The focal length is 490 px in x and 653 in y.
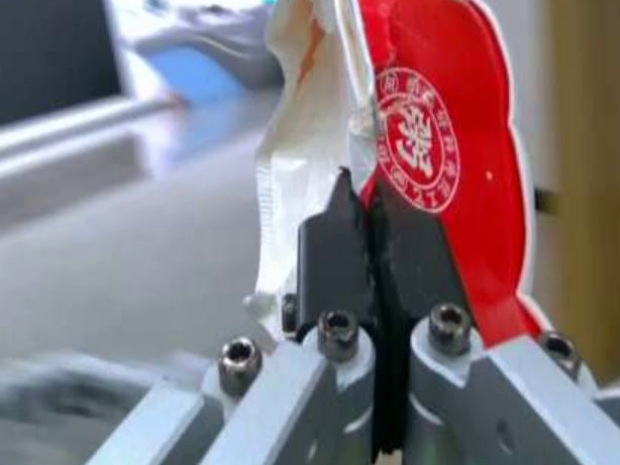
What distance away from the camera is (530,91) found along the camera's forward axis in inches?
50.29

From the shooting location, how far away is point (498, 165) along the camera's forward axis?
163 mm

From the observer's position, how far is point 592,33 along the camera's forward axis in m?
0.588

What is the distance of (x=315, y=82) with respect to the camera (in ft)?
0.565

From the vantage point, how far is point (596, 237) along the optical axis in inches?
25.62

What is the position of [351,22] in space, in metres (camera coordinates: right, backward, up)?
(0.013, -0.155, 0.051)

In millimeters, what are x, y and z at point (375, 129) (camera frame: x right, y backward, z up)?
(20, -151, 24)

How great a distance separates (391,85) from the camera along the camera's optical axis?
156 millimetres

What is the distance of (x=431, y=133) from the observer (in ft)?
0.517

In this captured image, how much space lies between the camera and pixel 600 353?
686 mm

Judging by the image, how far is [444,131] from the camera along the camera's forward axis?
0.159 meters
